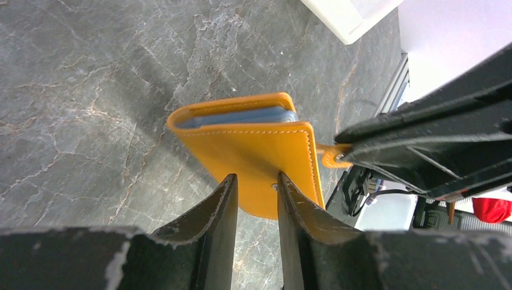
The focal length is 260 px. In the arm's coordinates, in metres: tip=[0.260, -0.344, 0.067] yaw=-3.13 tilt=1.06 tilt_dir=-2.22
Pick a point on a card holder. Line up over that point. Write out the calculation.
Card holder: pixel (253, 150)
Where the gripper would land: (253, 177)
Offset right in the picture ≈ -0.010 m
Offset up in the picture ≈ 0.017 m
Picture right, in the arm's axes = (cos(yaw), sin(yaw)) = (cos(-3.13), sin(-3.13)) = (-1.000, -0.012)
Picture up, in the arm's axes = (-sin(yaw), cos(yaw)) = (0.012, -1.000)
Move = offset right × picture right + offset up × picture up = -0.010 × (-1.000, -0.012) + 0.017 × (0.012, -1.000) = (0.010, -0.017) m
Goal = tip + move = (0.260, -0.344) + (0.010, -0.017) = (0.270, -0.361) m
Length of the move = √(0.010² + (-0.017)²) = 0.01972 m
Already lined up (within 0.02 m)? 0.01972 < 0.02, so yes
